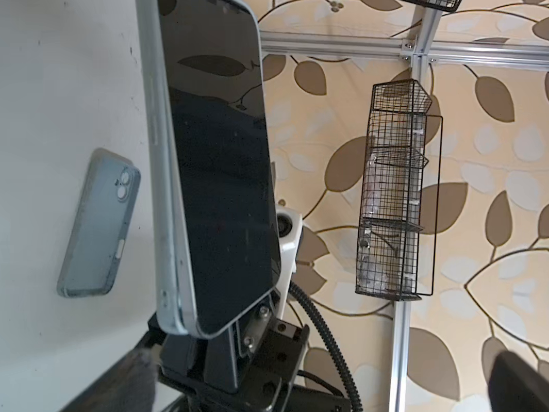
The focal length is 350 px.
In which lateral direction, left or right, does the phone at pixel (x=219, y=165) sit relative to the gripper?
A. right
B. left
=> B
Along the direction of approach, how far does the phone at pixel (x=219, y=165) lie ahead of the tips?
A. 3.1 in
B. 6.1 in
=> A
